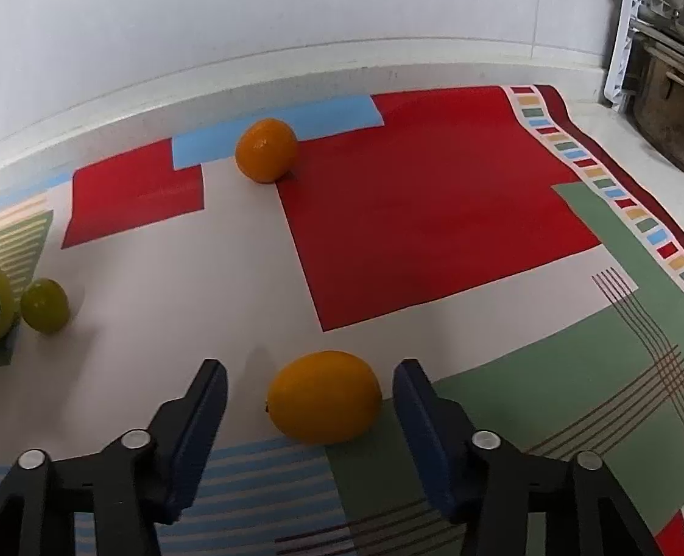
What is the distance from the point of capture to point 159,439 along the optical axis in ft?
0.24

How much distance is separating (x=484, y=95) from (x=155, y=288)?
0.30 meters

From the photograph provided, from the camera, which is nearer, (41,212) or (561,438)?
(561,438)

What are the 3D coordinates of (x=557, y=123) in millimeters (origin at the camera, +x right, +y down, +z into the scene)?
(205, -141, 289)

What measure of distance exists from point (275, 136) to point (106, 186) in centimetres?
13.5

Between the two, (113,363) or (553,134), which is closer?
(113,363)

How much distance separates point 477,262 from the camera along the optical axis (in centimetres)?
18.4

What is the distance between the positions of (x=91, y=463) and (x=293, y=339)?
102 millimetres

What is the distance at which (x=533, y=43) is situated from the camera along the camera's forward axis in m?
0.30

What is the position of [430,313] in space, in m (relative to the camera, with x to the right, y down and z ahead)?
(0.040, 0.016, 0.165)

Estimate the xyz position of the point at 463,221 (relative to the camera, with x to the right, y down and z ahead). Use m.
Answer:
(0.069, -0.031, 0.204)

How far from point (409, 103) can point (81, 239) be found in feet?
0.87

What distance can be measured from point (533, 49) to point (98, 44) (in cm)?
40.6

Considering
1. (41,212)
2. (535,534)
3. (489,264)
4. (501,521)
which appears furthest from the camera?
(41,212)

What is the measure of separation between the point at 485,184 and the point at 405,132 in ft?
0.24

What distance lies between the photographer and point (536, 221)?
0.671 ft

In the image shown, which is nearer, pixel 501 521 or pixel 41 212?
pixel 501 521

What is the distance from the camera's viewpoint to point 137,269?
186mm

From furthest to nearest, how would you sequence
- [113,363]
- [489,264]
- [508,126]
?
[508,126], [489,264], [113,363]

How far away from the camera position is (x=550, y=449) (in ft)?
0.39

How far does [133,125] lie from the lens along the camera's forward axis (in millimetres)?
240

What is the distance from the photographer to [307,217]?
0.21m

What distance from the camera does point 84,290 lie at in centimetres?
17.6
